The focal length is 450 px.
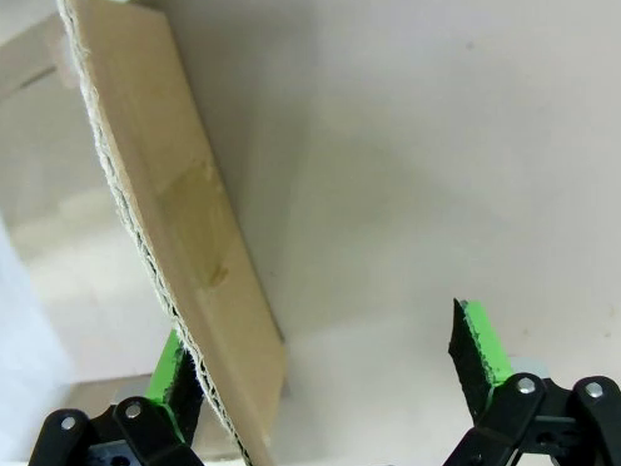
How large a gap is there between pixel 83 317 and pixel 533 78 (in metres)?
0.37

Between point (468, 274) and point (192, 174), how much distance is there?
0.19 meters

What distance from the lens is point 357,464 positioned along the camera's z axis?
0.36 m

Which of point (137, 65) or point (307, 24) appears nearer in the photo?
point (137, 65)

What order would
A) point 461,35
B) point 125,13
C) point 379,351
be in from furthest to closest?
1. point 379,351
2. point 461,35
3. point 125,13

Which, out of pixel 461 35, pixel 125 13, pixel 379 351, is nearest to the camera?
pixel 125 13

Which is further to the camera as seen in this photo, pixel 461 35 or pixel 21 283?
pixel 21 283

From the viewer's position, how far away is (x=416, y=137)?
0.27m

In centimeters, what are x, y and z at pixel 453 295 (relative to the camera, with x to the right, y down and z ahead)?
(9.8, 4.3, 30.0)

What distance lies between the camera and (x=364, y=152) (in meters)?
0.27

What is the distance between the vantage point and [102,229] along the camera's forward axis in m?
0.30

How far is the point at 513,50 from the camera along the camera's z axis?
0.796 feet

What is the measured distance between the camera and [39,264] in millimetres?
316

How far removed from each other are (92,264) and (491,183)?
285 millimetres

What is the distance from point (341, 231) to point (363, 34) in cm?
12.3

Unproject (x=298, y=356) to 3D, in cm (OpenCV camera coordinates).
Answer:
(-0.9, 9.1, 32.6)

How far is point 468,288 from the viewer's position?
298 millimetres

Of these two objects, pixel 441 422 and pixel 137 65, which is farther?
pixel 441 422

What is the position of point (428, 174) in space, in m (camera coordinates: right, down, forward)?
(0.073, -0.036, 0.274)

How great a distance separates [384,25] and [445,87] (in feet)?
0.17

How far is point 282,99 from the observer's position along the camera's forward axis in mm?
265

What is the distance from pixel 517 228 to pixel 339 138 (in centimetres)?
13.2

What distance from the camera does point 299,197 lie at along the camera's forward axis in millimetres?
285
